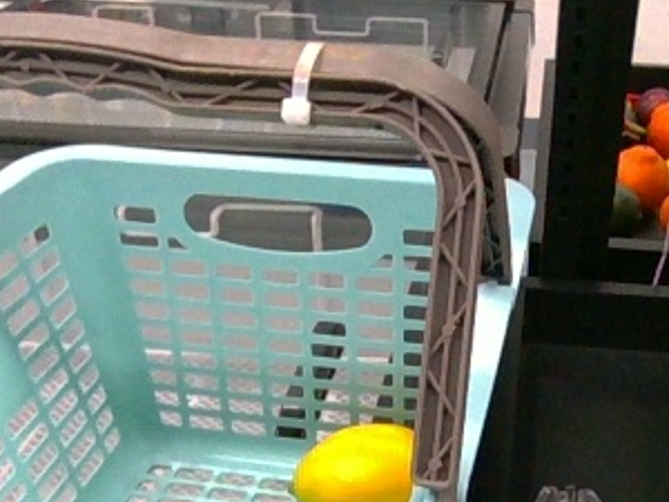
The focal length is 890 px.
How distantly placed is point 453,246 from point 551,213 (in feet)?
2.276

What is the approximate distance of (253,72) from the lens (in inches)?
9.95

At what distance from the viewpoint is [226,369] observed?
536mm

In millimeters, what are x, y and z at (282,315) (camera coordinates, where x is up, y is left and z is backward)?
(-37, 28, -507)

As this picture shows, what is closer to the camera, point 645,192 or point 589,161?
point 589,161

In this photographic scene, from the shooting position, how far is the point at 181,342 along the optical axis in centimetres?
53.6

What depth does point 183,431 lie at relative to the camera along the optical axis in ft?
1.850

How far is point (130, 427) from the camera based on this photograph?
56.3 cm

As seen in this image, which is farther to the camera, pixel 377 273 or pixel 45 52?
pixel 377 273

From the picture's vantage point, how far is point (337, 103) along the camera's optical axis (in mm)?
250

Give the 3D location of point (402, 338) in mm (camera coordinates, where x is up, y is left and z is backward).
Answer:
(-48, -38, -490)

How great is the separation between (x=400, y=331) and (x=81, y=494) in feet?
0.665

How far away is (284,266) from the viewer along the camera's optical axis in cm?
48.9

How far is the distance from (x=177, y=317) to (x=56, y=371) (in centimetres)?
6.9

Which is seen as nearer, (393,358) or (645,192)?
(393,358)

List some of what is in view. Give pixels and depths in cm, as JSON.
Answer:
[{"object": "basket", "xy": [39, 344], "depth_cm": 49.5}]

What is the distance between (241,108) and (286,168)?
221 millimetres

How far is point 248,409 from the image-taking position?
21.59 inches
